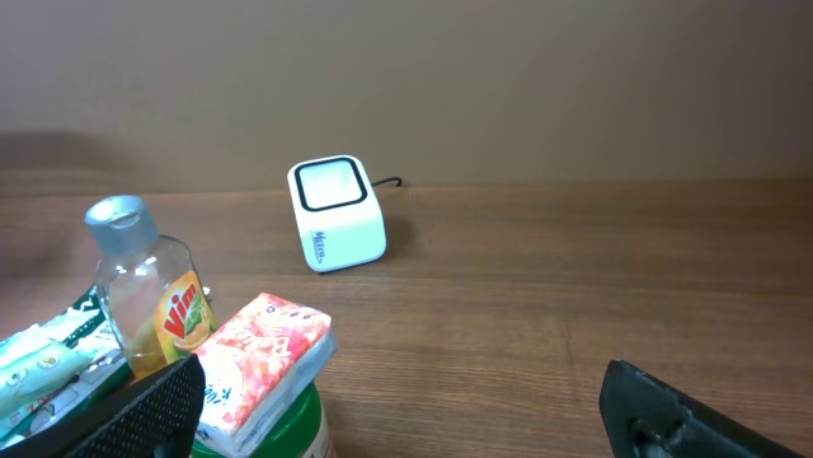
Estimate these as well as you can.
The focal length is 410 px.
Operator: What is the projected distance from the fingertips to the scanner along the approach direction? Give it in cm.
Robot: around 32.3 cm
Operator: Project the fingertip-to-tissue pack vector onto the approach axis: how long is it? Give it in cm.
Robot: around 7.4 cm
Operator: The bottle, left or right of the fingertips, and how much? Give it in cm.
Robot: 14.8 cm to the left
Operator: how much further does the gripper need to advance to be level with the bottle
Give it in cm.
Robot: around 12.8 cm
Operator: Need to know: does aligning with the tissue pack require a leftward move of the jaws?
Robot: yes
